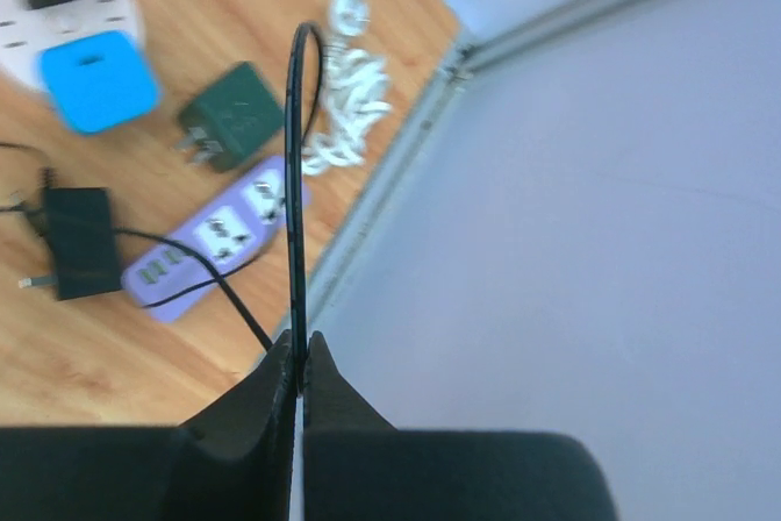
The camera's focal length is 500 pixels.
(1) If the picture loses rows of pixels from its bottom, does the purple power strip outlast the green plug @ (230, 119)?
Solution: no
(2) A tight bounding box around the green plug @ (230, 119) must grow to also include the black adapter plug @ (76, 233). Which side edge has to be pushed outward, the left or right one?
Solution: left
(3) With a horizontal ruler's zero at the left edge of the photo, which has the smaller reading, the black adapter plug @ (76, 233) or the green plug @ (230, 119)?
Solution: the black adapter plug
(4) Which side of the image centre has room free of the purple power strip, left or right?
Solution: right
